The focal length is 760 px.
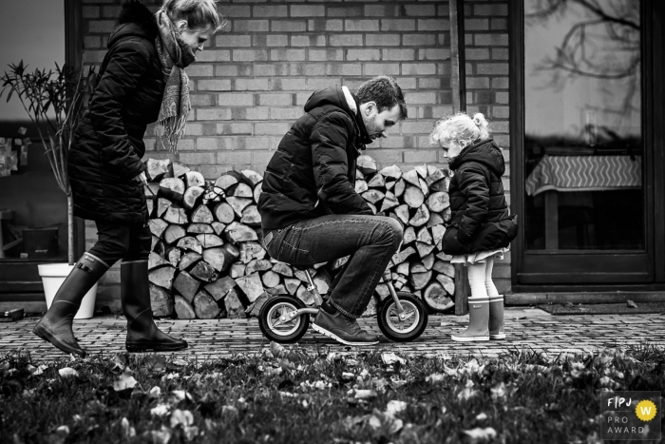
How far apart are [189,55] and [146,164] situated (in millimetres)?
1829

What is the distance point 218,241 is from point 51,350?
5.74 ft

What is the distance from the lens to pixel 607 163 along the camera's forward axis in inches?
260

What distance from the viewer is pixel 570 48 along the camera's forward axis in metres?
6.62

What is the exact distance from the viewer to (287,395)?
3016mm

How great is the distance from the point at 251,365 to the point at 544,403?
1342mm

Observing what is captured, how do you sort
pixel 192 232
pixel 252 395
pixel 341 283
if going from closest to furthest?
1. pixel 252 395
2. pixel 341 283
3. pixel 192 232

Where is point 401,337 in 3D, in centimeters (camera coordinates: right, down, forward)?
(42, 70, 462)

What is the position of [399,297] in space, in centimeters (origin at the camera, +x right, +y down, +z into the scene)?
(41, 46, 465)

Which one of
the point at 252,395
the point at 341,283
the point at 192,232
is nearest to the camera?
the point at 252,395

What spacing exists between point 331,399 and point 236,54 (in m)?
4.04

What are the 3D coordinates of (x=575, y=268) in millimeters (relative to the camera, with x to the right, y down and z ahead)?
(2071, 397, 6516)

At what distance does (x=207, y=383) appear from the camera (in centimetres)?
323

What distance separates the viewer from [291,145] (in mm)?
4426

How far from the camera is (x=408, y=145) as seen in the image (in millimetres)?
6352

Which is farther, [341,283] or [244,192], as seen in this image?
[244,192]

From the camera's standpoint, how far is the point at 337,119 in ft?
14.1

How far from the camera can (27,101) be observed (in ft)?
20.8

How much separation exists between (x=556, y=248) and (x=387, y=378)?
3.68m

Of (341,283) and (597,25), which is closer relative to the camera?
(341,283)

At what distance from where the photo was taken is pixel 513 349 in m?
4.27

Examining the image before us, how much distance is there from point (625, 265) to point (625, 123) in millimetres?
1230
